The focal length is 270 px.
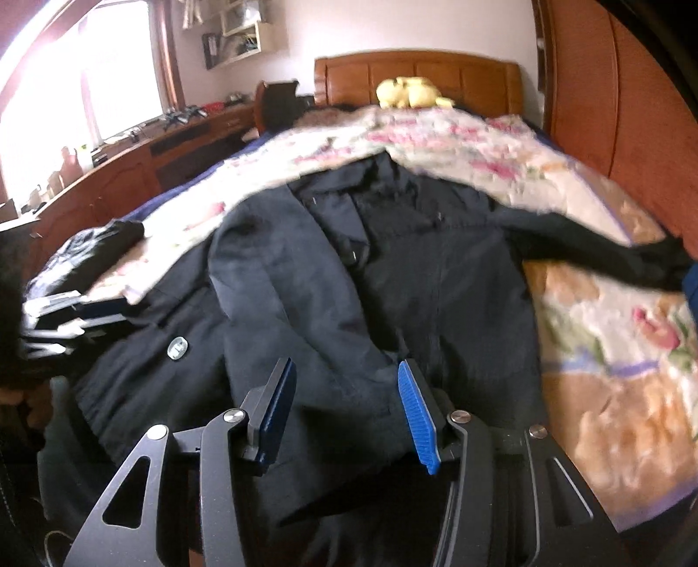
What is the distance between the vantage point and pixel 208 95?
1547 mm

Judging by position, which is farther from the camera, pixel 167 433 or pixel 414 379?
pixel 414 379

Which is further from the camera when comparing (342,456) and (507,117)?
(507,117)

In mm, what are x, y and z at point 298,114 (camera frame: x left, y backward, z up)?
(287, -1388, 1051)

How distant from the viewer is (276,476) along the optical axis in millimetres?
109

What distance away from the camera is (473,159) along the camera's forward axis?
0.51m

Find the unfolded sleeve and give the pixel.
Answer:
(611, 251)

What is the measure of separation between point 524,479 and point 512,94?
206.9 centimetres

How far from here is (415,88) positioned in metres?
1.29

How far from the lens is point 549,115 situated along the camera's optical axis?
3.413 ft

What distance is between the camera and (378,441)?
0.395 feet

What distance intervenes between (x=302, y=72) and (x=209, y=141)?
3.325 feet

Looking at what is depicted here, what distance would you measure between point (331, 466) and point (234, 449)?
0.231 ft

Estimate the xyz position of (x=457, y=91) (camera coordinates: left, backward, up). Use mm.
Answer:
(-722, -1349, 1300)

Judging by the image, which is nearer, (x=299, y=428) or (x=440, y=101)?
(x=299, y=428)

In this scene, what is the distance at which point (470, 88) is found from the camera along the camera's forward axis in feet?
4.28

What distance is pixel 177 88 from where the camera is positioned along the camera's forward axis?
1.25 metres

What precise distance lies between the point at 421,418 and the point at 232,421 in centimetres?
5.7
